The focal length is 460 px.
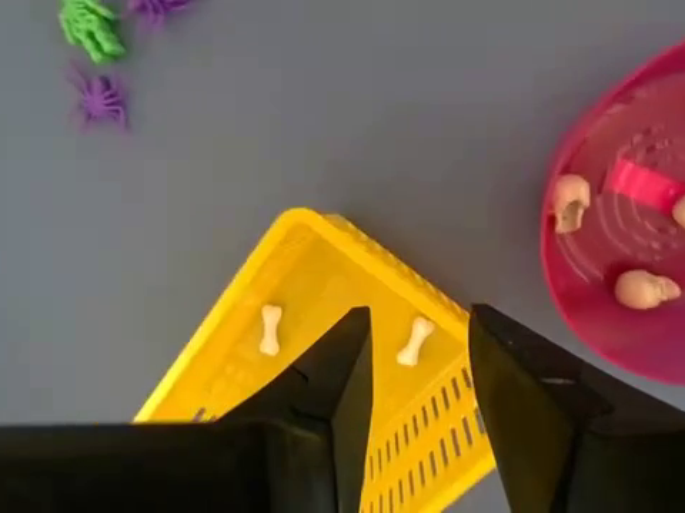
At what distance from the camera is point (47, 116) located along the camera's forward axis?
20.8 centimetres

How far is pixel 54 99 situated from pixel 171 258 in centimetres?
8.2

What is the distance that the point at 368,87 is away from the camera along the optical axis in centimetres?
18.0

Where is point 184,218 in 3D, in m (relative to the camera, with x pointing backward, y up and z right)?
(-0.214, 0.017, -0.070)

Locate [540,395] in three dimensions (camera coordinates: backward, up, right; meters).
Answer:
(-0.068, -0.021, 0.030)

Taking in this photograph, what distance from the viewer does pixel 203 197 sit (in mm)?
209

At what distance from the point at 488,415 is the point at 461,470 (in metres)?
0.095

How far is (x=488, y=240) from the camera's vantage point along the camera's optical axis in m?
0.193

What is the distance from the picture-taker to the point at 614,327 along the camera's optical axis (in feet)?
0.566

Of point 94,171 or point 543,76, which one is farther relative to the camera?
point 94,171

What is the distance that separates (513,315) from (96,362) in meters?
0.212

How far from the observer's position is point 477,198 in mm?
188

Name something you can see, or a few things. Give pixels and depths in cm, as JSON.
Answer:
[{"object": "yellow tray", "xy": [301, 321], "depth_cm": 22.0}]

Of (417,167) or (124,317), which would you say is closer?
(417,167)

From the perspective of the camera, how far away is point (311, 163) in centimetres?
19.5

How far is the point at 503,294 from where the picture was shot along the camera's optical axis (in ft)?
0.656

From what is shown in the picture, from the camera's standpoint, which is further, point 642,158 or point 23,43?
point 23,43

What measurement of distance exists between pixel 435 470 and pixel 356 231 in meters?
0.100
